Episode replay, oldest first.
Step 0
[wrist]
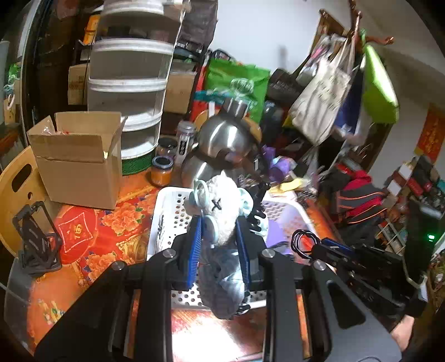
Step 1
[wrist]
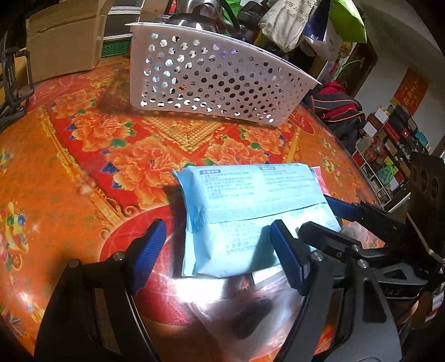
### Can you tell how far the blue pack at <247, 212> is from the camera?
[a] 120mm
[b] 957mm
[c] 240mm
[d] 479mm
a

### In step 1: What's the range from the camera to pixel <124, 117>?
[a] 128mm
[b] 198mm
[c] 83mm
b

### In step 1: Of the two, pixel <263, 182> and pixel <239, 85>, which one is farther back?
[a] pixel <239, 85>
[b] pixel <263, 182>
a

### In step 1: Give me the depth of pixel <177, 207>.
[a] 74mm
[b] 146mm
b

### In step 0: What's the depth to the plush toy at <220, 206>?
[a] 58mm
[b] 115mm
b

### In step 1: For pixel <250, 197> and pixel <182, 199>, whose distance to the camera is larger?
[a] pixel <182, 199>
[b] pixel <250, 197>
a

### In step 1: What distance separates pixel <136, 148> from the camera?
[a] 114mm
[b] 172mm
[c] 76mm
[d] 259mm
b

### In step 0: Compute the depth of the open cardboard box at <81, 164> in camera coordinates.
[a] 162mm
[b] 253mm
b

